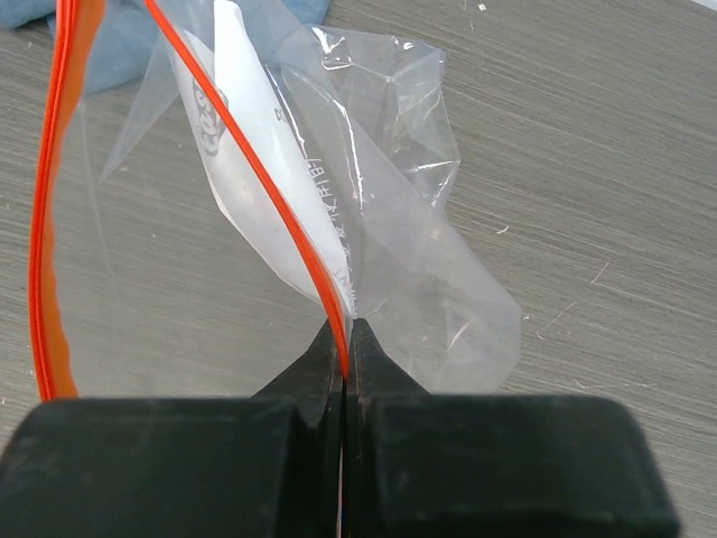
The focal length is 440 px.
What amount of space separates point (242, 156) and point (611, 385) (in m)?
0.341

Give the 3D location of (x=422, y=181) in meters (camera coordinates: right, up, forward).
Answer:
(0.057, 0.075, 0.356)

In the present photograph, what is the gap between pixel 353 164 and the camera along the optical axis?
0.336 meters

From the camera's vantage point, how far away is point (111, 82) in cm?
31.5

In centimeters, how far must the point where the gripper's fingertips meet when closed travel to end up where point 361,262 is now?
17.7

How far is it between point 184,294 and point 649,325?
0.372 m

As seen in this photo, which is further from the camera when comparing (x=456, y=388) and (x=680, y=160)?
(x=680, y=160)

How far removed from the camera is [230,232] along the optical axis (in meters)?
0.318

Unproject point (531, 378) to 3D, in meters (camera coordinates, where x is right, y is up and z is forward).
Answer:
(0.138, -0.080, 0.338)

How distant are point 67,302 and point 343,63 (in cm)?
27.3

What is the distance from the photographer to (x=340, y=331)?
0.126m

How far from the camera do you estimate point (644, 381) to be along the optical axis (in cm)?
35.5

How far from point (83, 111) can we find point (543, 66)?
0.383 m

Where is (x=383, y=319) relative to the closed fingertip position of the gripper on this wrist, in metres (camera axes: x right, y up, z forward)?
(0.025, -0.016, 0.177)

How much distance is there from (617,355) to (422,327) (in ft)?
0.545

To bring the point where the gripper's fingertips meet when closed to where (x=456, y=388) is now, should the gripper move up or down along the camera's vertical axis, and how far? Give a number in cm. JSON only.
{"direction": "down", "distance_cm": 6.8}

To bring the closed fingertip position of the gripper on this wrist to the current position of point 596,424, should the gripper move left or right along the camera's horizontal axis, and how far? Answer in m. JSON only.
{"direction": "right", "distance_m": 0.021}

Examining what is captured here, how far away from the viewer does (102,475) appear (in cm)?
3.1

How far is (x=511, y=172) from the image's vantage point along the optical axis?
369 mm

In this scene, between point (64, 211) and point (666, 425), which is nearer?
point (64, 211)

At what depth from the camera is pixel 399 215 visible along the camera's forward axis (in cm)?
34.2

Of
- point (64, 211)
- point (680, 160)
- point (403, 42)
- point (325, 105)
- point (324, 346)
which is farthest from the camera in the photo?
point (680, 160)

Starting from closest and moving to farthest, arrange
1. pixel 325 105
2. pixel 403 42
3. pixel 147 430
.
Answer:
pixel 147 430, pixel 325 105, pixel 403 42

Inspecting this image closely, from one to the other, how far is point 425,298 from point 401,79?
186mm

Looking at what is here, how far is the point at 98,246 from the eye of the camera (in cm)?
30.0

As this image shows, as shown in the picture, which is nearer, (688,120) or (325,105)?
(325,105)

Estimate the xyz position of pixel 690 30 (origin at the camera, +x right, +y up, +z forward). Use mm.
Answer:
(337, 242, 435)
